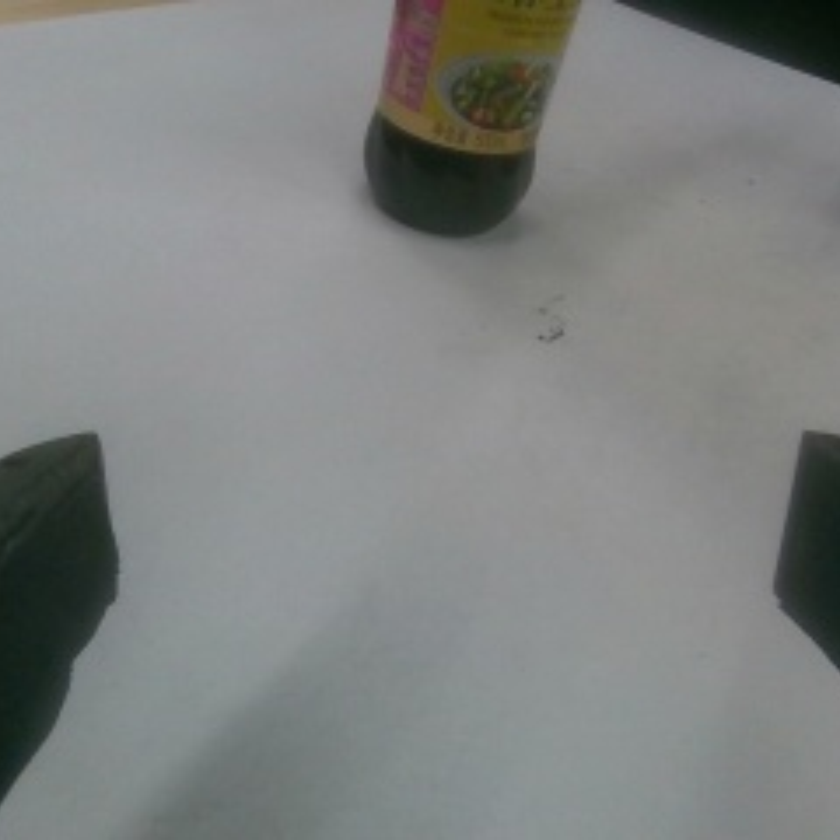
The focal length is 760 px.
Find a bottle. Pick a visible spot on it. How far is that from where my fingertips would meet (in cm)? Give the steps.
Where the fingertips would meet: pixel (436, 471), depth ≈ 11.4 cm
Bottle: pixel (477, 47), depth ≈ 23.8 cm
Ahead = object depth − fingertip depth = 23.8 − 11.4 = 12.4 cm
Right of the fingertips ≈ 2.4 cm
Down from the fingertips ≈ -12.5 cm
Distance = √(ahead² + right² + down²) = √(12.4² + 2.4² + (-12.5)²) = 17.8 cm
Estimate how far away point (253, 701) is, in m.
0.150
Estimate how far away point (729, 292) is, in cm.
29.7
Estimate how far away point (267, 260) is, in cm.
26.0
